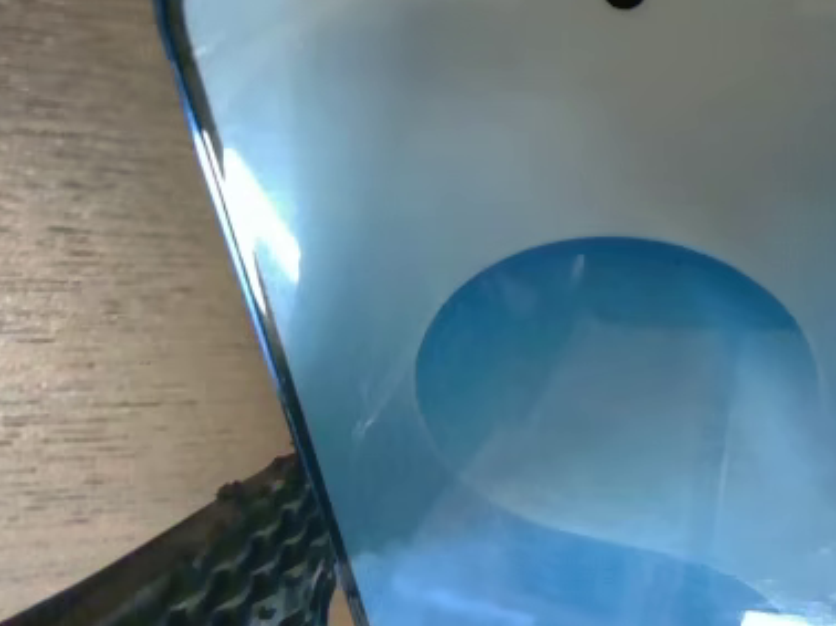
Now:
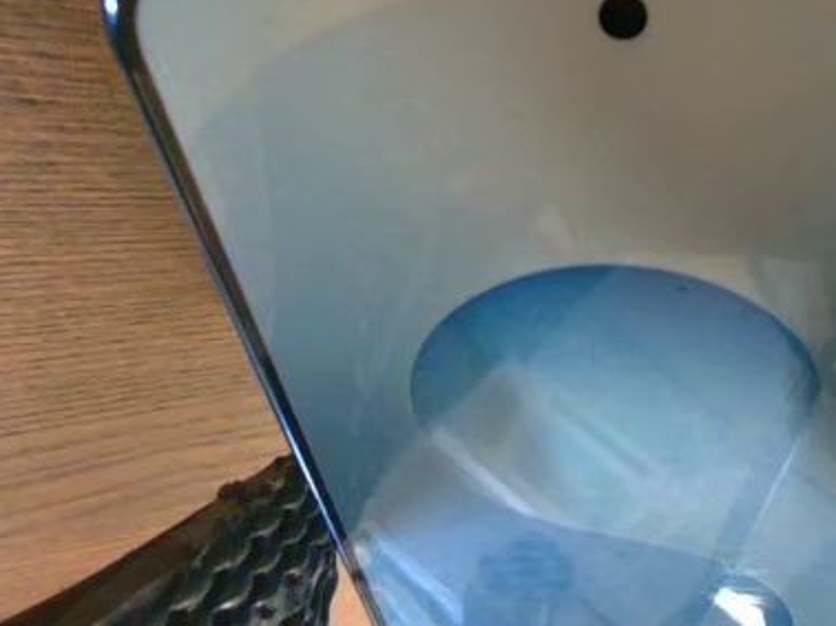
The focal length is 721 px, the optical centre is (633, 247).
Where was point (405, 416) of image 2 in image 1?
moved
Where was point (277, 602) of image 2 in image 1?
on the gripper
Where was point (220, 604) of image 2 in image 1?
on the gripper
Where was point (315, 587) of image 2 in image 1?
on the gripper
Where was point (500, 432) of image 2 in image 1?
moved
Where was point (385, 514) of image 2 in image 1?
moved
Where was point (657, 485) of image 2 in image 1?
moved
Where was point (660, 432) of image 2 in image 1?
moved
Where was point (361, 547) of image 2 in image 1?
moved
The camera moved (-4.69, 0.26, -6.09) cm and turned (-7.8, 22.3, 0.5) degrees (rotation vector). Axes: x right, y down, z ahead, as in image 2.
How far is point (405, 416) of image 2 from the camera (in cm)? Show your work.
Same point in image 1: it moved, so can't triangulate
Estimated depth ~ 7.7 cm
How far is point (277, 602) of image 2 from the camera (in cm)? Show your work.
Same point in image 1: it moves with the camera, so can't triangulate
Estimated depth ~ 8.2 cm
